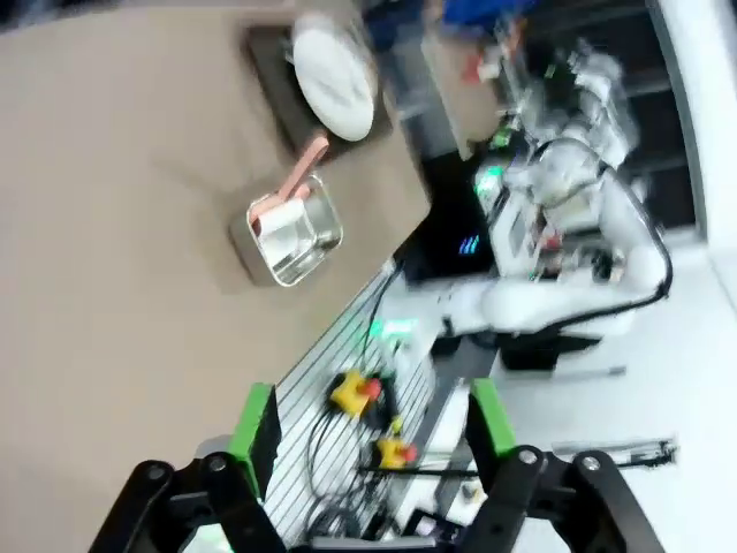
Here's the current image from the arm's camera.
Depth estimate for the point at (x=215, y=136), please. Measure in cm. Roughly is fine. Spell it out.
Fifty-six centimetres.
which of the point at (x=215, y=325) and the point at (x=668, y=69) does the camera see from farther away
The point at (x=668, y=69).
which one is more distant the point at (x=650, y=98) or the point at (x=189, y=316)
The point at (x=650, y=98).
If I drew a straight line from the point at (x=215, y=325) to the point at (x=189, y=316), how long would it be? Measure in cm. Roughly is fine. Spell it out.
Four centimetres.
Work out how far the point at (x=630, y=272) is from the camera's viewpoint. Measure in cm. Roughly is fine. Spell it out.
Seventy-seven centimetres.
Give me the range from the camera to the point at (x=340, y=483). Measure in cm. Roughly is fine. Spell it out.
Eighty-eight centimetres.
